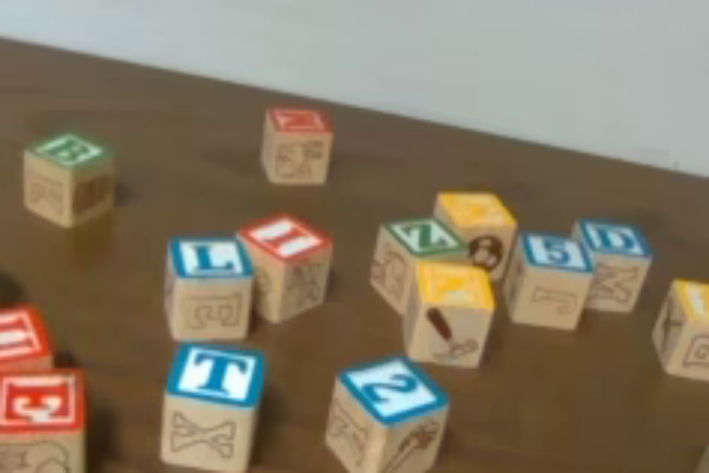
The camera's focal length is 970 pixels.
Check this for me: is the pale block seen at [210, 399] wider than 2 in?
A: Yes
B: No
B: No
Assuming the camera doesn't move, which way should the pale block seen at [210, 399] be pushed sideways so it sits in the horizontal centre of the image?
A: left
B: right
B: right
